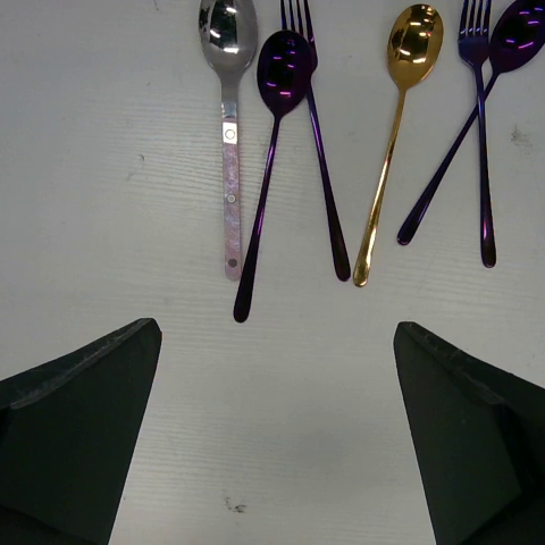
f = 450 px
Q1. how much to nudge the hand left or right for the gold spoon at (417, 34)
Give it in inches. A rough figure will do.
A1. 4 to the right

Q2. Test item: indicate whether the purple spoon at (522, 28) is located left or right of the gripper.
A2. right

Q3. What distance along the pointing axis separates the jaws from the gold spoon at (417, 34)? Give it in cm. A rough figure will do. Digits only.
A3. 25

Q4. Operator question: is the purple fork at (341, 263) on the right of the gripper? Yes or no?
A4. Yes

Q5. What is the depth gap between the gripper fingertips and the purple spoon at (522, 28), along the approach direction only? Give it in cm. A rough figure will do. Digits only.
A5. 26

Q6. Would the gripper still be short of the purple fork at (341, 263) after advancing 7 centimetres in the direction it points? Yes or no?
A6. Yes

